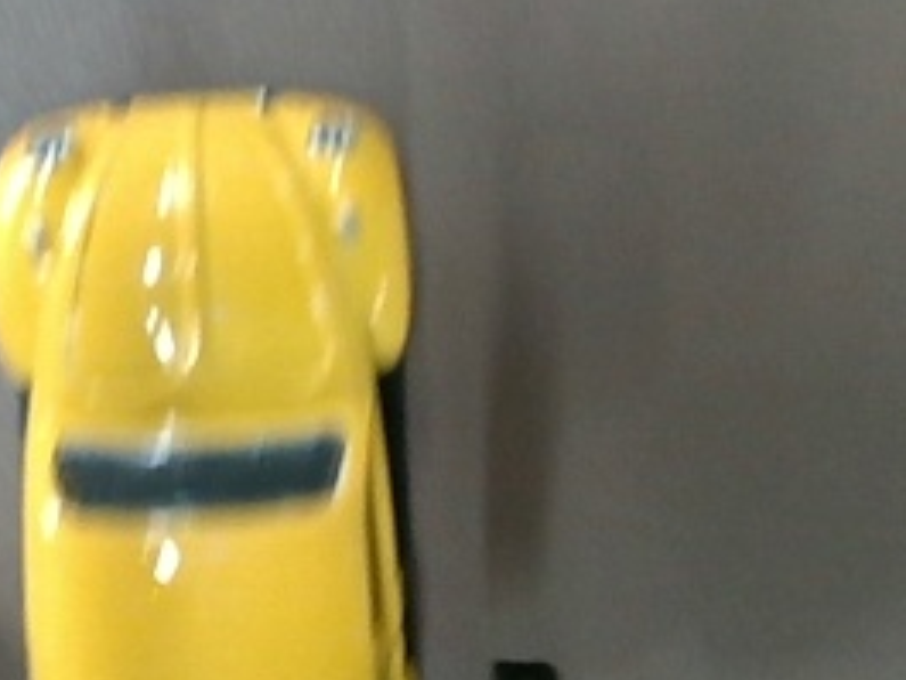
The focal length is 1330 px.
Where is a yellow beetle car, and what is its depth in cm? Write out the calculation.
Location: (196, 254)
Edge pixels: (27, 561), (403, 549)
Apparent span = sqrt((403 - 27)^2 + (561 - 549)^2) = 376 px
Actual span ≈ 3.8 cm
Depth = focal length * actual span / apparent span = 1330 * 3.8 / 376 = 13.4 cm
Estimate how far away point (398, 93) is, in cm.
16.3
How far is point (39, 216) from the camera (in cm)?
13.7
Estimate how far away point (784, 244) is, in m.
0.166
